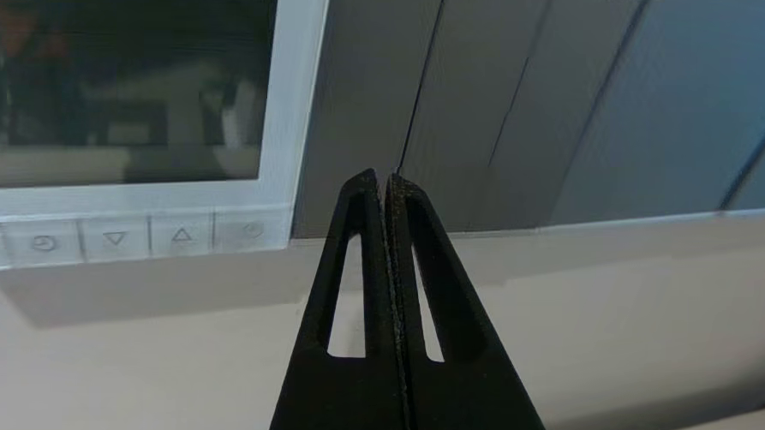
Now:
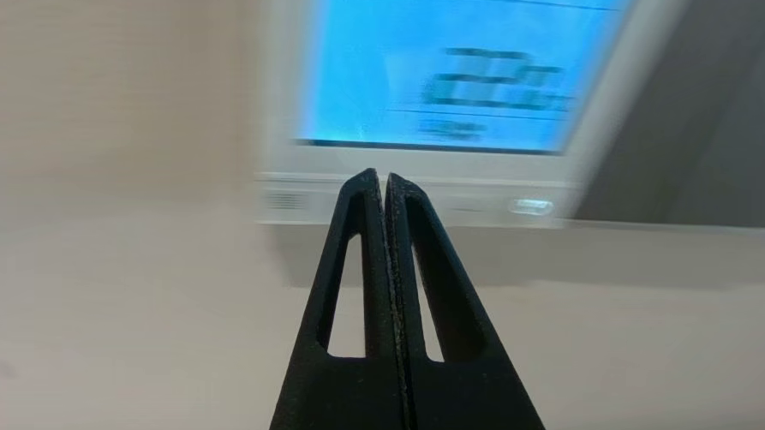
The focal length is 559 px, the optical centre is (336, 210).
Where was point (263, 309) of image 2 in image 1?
[13, 356]
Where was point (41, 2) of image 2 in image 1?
out of view
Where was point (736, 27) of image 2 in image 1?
[392, 48]
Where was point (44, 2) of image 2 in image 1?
out of view
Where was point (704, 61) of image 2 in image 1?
[372, 81]
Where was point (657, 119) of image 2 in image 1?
[345, 138]
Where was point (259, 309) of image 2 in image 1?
[9, 356]
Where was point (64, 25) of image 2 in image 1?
out of view
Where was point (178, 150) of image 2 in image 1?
out of view
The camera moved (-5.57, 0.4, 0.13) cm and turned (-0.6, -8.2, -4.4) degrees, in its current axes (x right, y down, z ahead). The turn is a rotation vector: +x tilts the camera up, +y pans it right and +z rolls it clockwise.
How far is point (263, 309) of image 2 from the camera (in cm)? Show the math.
In image 1: (13, 356)
Lens distortion: small
Corrected for the turn = (13, 356) rotated by (0.6, 8.2, 4.4) degrees = (104, 320)
Disparity in x = 104 − 263 = -159 px
Pixels from centre = 104 − 336 = -232 px
Depth = (focal length × move right − pixels from centre × move ahead) / disparity = (559 × (-5.57) − (-232) × 0.13) / (-159) = (-3113.63 − (-30.16)) / (-159) = -3083.47 / (-159) = 19.4 cm
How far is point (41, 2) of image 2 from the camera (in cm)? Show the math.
In image 1: out of view, so can't triangulate
Estimated depth ≈ 11.6 cm
